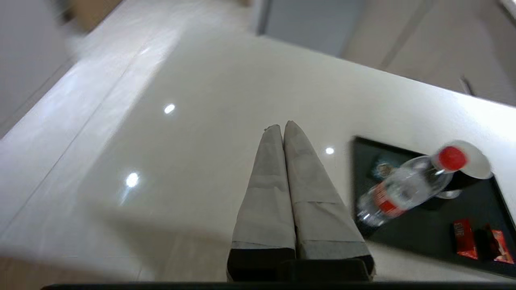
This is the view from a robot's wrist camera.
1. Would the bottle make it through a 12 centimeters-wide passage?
yep
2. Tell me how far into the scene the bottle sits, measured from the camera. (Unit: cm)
38.0 centimeters
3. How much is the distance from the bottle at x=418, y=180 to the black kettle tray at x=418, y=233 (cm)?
18.8 centimeters
